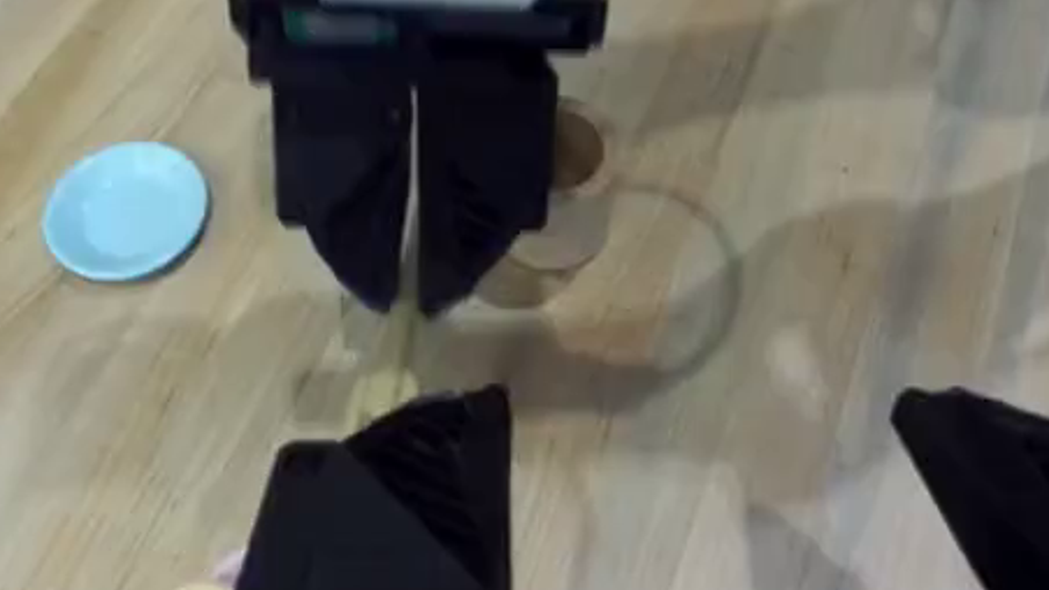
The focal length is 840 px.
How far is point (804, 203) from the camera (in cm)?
42.2
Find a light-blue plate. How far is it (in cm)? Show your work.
Pixel: (131, 198)
Endpoints: (50, 250), (201, 174)
Span in the image = √((201 - 50)² + (250 - 174)²) = 169 px
True span ≈ 7.9 cm
Distance = focal length · true span / span in the image = 840 · 7.9 / 169 = 39.3 cm
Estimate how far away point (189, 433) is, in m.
0.377
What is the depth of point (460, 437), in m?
0.152
